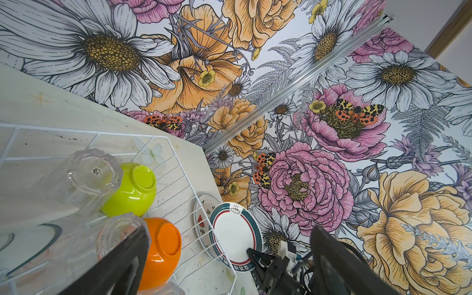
Compared with the jaws, is the orange bowl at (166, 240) on the left or the right? Answer in a sentence.
The lateral correction needed for the orange bowl is to the left.
How far away along the pointing direction is the orange bowl from the gripper fingertips? Answer in a sentence.
To be level with the orange bowl, the gripper must still advance 5.1 inches.
